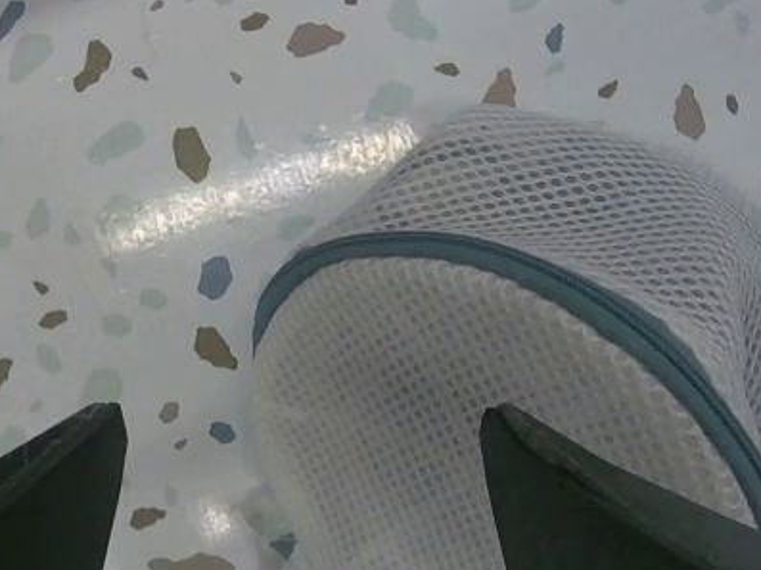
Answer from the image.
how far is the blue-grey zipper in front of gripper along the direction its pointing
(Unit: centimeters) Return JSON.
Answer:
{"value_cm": 2.1}
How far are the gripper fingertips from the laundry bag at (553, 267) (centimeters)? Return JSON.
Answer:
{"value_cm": 6.5}
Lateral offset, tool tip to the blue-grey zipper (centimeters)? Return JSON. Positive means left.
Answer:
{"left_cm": -6.5}
